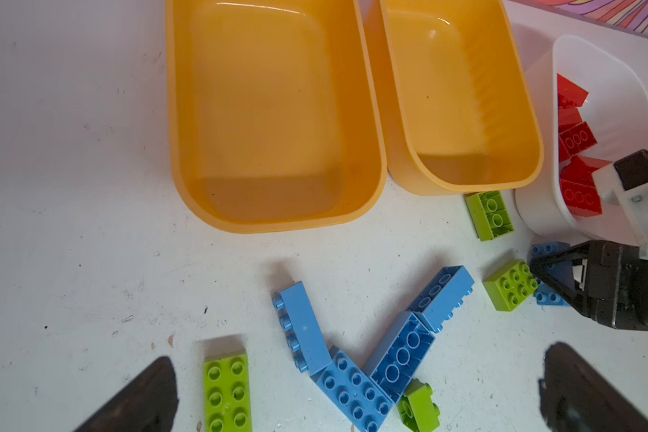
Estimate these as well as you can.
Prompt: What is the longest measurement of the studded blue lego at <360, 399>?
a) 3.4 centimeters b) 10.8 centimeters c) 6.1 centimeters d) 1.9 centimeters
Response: c

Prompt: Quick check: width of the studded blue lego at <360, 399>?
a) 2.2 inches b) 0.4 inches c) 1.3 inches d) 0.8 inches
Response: c

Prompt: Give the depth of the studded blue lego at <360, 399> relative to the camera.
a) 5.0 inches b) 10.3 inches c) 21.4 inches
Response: b

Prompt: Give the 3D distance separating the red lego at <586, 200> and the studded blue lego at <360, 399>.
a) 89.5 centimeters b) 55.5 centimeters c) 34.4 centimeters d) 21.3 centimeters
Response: c

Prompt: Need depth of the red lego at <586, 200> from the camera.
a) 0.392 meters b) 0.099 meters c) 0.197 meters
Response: a

